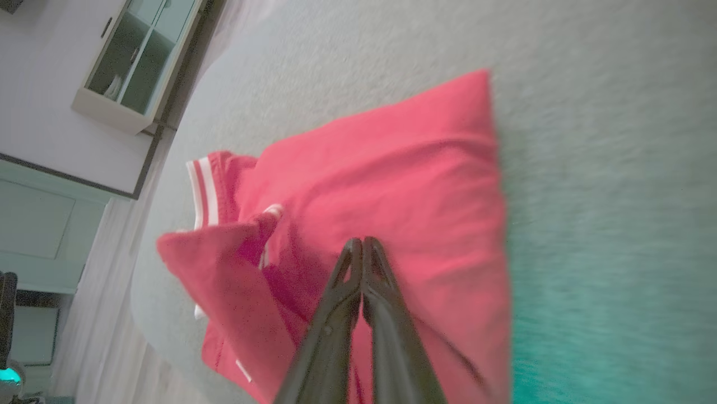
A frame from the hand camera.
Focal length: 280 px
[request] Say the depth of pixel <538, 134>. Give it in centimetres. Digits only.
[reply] 10.7
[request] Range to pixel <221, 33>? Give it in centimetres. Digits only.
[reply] 178.4
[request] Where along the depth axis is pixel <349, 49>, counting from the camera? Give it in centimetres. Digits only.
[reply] 19.7
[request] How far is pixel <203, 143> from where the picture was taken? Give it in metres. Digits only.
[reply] 0.343
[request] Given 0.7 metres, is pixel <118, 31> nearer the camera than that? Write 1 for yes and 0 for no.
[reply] 0
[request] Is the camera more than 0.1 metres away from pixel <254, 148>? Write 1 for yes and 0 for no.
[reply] 1
